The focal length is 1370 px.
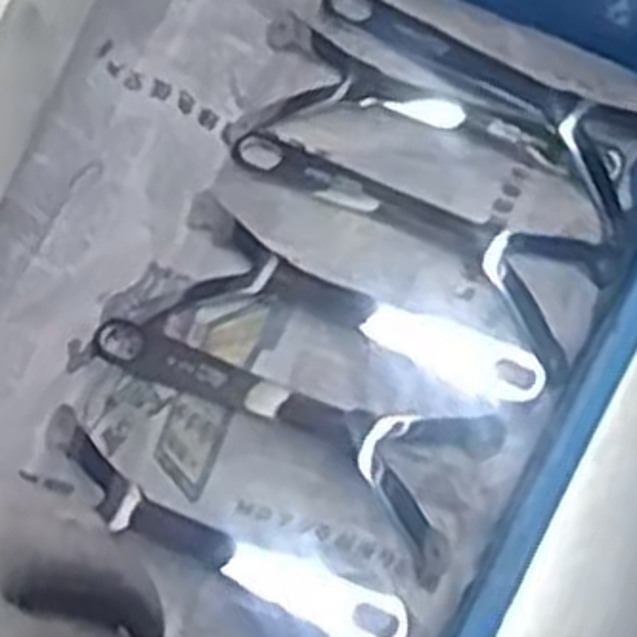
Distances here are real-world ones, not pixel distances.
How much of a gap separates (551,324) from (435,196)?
94 millimetres

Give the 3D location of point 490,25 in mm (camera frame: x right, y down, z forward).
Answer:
(97, -166, 787)

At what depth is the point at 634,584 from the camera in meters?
0.744

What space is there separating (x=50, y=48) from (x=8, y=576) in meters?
0.228

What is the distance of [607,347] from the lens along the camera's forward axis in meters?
0.608

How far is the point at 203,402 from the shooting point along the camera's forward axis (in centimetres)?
72.4

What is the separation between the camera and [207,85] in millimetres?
806

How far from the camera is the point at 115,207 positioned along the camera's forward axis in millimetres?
763

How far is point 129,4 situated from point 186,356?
0.207 m

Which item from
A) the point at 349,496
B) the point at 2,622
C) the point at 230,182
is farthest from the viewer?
the point at 230,182

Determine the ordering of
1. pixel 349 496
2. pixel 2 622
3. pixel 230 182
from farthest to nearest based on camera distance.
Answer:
pixel 230 182 > pixel 349 496 > pixel 2 622

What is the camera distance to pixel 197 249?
2.517 ft

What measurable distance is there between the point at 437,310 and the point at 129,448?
0.180m

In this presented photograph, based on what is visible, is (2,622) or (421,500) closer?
(2,622)

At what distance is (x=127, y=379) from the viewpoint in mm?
732

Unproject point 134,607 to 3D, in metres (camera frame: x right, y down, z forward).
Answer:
(-0.064, 0.101, 0.477)

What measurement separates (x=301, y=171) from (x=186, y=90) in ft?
0.286

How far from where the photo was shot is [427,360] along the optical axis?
72.6cm

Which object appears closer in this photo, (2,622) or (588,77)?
(2,622)

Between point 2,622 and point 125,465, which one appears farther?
point 125,465

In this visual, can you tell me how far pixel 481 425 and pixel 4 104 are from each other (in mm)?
310

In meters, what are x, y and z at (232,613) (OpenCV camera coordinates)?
(-0.043, 0.147, 0.680)

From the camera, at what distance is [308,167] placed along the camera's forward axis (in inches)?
30.37
